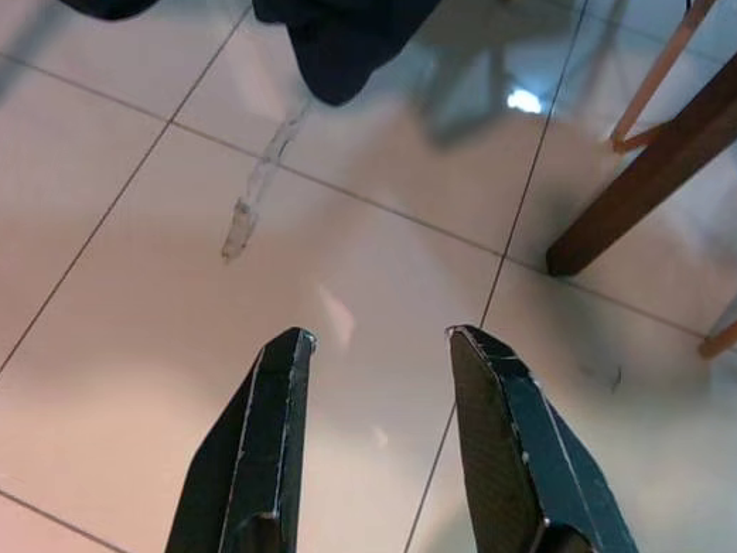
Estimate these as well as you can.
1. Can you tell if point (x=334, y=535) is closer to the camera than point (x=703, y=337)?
Yes
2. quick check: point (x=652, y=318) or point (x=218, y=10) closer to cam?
Point (x=652, y=318)
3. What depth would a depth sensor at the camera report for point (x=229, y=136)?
Around 87cm
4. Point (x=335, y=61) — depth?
Around 36cm
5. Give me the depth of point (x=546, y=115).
Around 94cm
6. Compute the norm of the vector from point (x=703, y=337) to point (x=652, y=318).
Around 7cm
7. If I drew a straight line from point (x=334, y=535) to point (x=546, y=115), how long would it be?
Around 70cm
